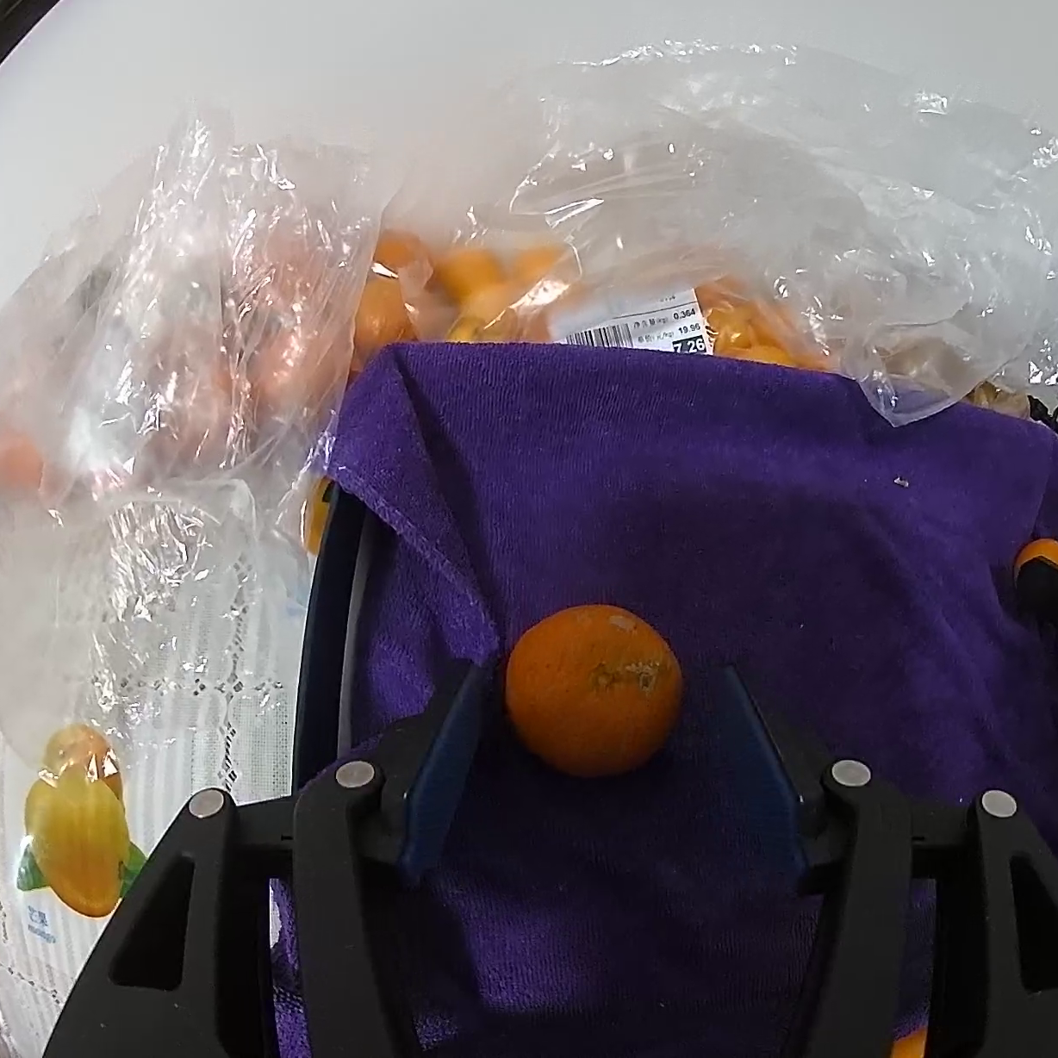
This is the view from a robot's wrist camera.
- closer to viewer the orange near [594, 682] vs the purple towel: orange
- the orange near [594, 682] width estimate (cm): 3.8
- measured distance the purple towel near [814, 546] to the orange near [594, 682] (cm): 10.4
